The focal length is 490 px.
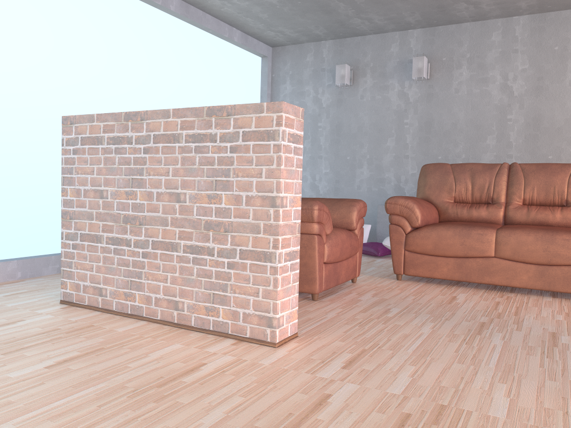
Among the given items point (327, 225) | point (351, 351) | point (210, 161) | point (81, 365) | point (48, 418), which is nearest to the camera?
point (48, 418)

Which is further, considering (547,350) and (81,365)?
(547,350)

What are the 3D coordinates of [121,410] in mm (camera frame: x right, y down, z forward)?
(-498, 598, 1506)

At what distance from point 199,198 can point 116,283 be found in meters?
0.72

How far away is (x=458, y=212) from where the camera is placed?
4151mm

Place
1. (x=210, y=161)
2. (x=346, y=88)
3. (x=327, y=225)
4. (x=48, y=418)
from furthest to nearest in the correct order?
(x=346, y=88) > (x=327, y=225) > (x=210, y=161) > (x=48, y=418)

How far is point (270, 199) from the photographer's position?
6.99 feet

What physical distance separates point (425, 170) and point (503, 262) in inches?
51.0

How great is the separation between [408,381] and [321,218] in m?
1.34

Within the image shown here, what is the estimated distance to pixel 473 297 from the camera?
3281 mm

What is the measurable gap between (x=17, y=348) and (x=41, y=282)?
1445 mm

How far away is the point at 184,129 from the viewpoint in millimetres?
2344

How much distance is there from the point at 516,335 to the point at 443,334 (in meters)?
0.36

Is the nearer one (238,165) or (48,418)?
(48,418)

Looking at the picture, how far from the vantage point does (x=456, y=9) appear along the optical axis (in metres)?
4.80

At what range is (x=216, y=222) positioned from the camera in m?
2.27

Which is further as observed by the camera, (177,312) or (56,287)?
(56,287)

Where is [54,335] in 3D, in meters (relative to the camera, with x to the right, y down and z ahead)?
(-1.03, 0.55, 2.22)

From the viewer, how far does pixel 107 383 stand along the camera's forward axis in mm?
1708

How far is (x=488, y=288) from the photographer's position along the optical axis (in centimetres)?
363

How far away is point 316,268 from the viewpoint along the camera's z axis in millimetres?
2990

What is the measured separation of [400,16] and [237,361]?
4.24 m

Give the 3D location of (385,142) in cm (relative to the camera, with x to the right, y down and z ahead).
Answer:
(114, -81, 561)
